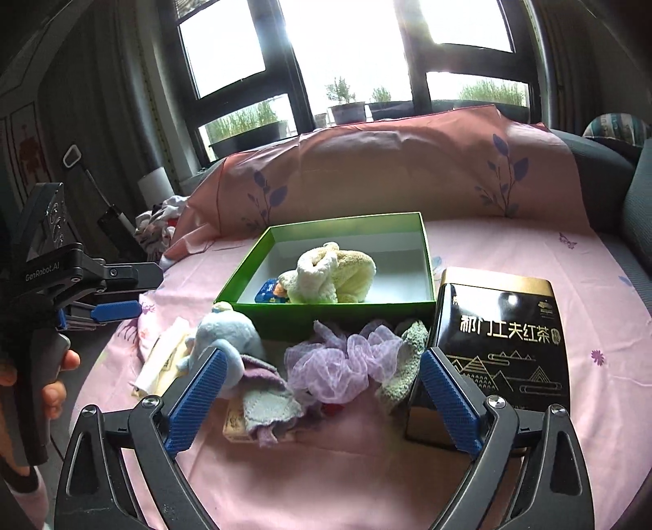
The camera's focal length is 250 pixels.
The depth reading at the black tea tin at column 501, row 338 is 14.6 cm.
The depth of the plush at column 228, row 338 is 23.8 cm.
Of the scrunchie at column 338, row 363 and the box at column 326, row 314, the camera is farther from the box.
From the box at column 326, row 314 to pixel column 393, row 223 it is 20.7 cm.
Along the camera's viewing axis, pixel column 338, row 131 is 54.4 cm out.
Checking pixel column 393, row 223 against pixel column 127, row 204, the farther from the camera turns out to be pixel column 127, row 204.
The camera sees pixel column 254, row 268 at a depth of 39.6 cm.
